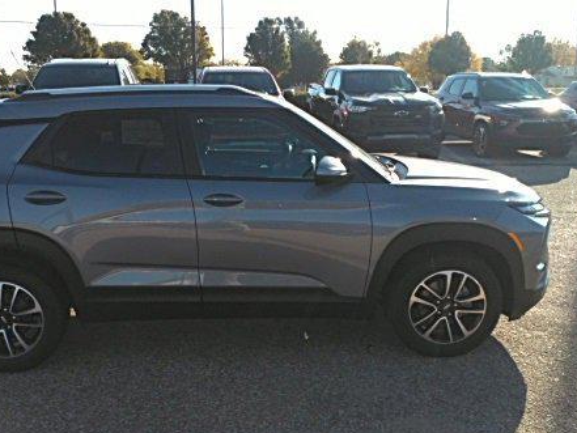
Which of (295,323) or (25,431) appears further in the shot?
(295,323)

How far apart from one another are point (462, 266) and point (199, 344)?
1772 mm

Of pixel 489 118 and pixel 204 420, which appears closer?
pixel 204 420

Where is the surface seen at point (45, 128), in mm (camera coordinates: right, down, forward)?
(-1460, -526, 4113)

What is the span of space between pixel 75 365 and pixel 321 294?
63.0 inches

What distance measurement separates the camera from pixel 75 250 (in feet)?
13.1

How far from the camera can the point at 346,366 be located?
425cm

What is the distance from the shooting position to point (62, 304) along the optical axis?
4.14 m

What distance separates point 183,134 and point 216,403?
1610 millimetres

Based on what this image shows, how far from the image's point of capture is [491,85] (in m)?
15.2

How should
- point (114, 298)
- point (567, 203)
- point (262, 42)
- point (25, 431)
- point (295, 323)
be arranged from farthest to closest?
point (262, 42) → point (567, 203) → point (295, 323) → point (114, 298) → point (25, 431)

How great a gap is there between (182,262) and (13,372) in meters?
1.24

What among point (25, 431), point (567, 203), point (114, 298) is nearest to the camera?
point (25, 431)

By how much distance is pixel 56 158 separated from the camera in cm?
408

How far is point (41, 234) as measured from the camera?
157 inches

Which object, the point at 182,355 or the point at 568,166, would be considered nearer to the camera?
the point at 182,355

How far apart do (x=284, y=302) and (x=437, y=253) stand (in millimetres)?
990

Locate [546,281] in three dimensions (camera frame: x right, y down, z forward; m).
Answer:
(1.63, 0.42, 4.43)

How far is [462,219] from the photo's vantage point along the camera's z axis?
422cm

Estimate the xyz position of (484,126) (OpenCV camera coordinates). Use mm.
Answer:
(4080, -1871, 14717)

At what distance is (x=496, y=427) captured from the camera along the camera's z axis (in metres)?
3.57

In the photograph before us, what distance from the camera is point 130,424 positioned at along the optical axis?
11.6ft

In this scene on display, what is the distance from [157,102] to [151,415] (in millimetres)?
1855
